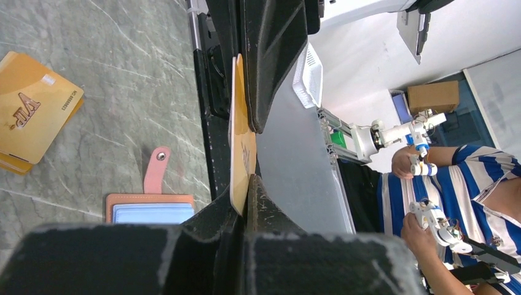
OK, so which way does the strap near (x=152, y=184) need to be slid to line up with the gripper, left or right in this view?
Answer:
right
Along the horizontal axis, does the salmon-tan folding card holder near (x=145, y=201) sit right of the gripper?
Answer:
nope
